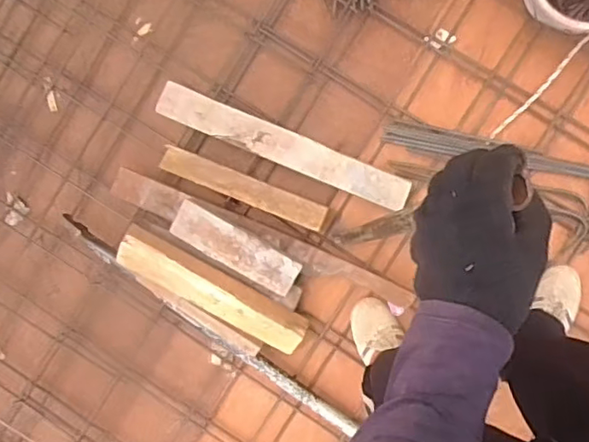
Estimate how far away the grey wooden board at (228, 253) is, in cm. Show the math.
Edges: (175, 214), (294, 282)
True size ≈ 25.9 cm
Size in pixels = √((294 - 175)² + (282 - 214)²) = 137 px
Focal length ≈ 580 px
Distance = focal length · true size / size in pixels = 580 · 25.9 / 137 = 109.6 cm
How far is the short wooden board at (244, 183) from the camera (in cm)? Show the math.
Edges: (162, 156), (324, 220)
True size ≈ 33.7 cm
Size in pixels = √((324 - 162)² + (220 - 156)²) = 174 px
Distance = focal length · true size / size in pixels = 580 · 33.7 / 174 = 112.3 cm
